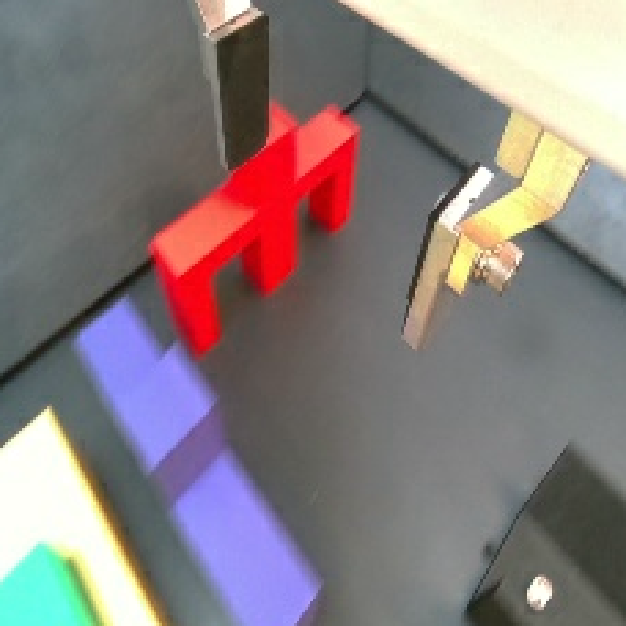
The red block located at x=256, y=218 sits 27.2 cm from the camera.
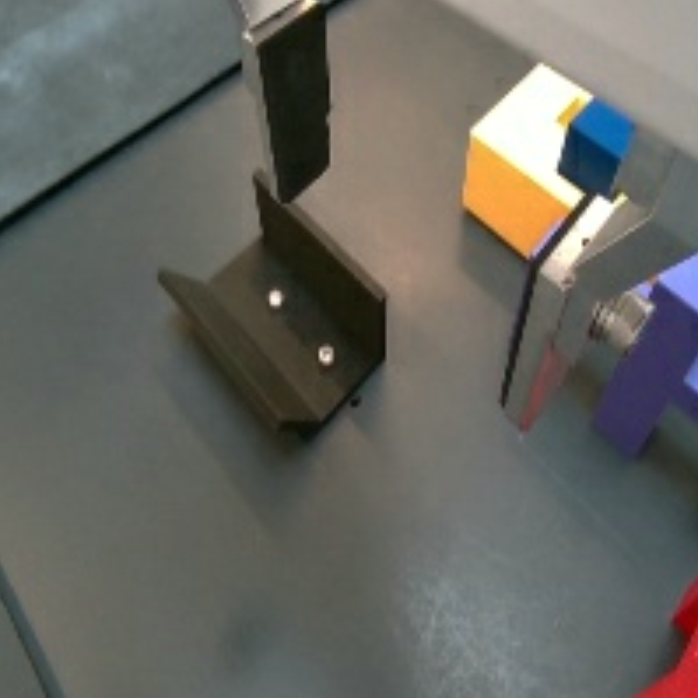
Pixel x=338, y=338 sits 36.2 cm from the camera.
